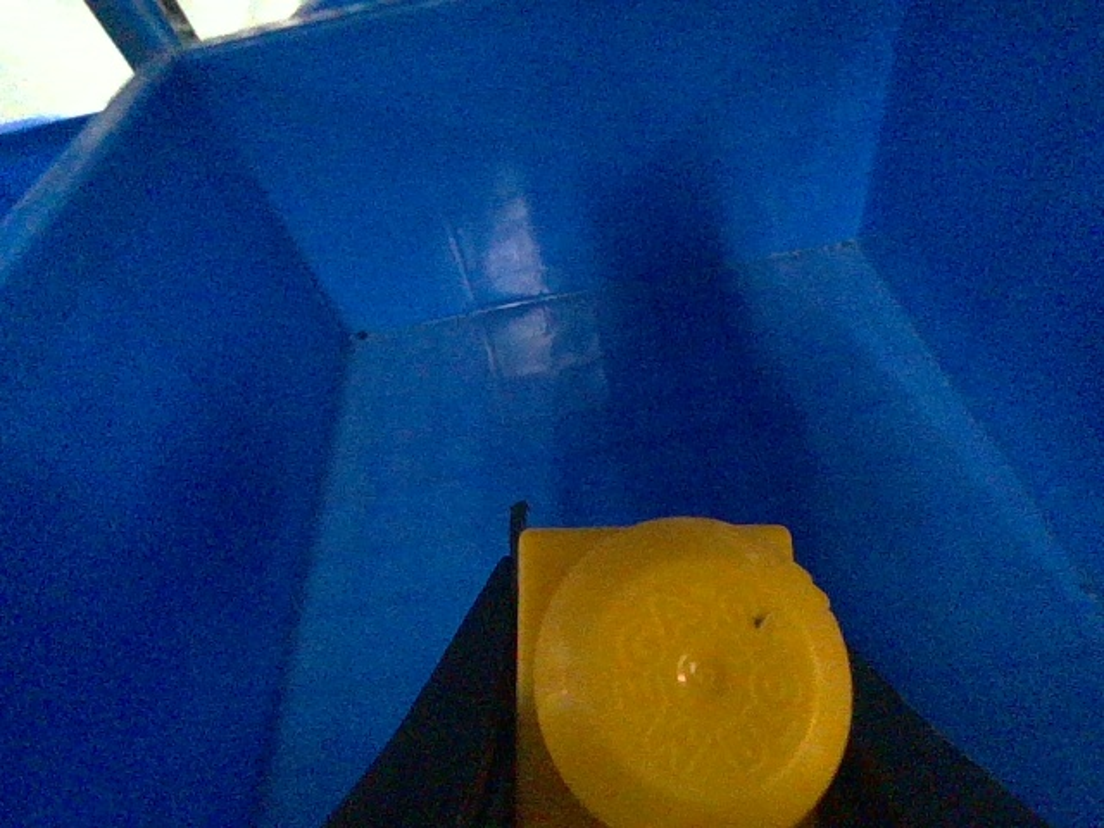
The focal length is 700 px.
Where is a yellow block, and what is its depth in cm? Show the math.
Position in the image: (689, 663)
Endpoints: (519, 674), (850, 672)
Size in the image = √((850 - 519)² + (674 - 672)²) = 331 px
Physical size ≈ 3.2 cm
Distance = focal length × physical size / size in the image = 700 × 3.2 / 331 = 6.8 cm
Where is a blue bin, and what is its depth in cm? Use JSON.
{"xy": [520, 259], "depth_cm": 39.7}
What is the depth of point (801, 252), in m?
0.40
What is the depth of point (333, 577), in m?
0.32
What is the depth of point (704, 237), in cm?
39.5
